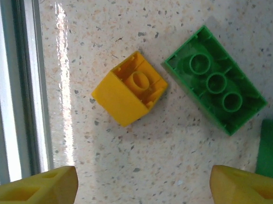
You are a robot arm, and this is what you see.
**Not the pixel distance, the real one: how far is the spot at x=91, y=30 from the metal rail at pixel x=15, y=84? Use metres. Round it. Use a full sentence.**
The actual distance between the spot at x=91, y=30 and the metal rail at pixel x=15, y=84 is close to 0.07m.

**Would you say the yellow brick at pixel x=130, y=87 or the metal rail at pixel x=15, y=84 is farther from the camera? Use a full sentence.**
Comparing the metal rail at pixel x=15, y=84 and the yellow brick at pixel x=130, y=87, the more distant object is the metal rail.

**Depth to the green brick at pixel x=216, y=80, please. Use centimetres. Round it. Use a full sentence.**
Measured from the camera, the green brick at pixel x=216, y=80 is 12cm away.

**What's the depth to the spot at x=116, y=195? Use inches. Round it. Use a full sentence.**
The range from the camera to the spot at x=116, y=195 is 6in.

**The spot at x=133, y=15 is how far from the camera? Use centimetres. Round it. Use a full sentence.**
The spot at x=133, y=15 lies at roughly 13cm from the camera.

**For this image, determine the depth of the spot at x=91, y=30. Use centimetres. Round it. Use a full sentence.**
From the viewpoint of this photo, the spot at x=91, y=30 is 13cm away.

